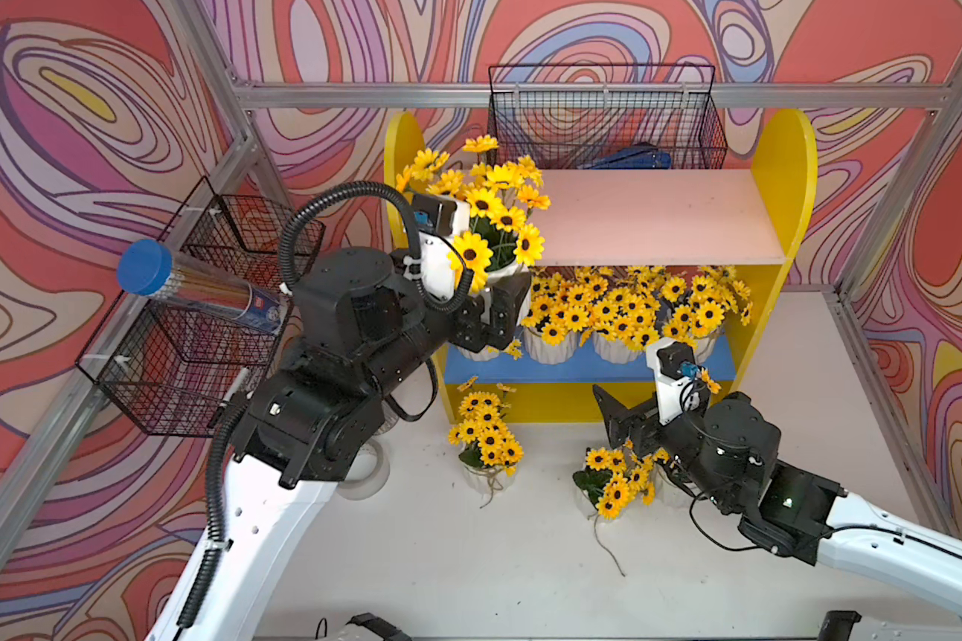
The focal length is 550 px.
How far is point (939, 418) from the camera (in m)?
0.969
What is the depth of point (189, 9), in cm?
78.7
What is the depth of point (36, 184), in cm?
57.9
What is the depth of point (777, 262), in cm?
71.4
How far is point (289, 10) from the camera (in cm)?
82.3
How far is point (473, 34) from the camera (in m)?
0.865
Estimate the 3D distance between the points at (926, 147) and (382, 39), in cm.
94.5
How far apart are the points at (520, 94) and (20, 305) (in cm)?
69.2
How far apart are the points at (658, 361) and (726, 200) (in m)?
0.328
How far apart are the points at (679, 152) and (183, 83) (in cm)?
81.4
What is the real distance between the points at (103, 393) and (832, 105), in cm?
115.2
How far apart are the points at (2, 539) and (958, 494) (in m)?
1.277
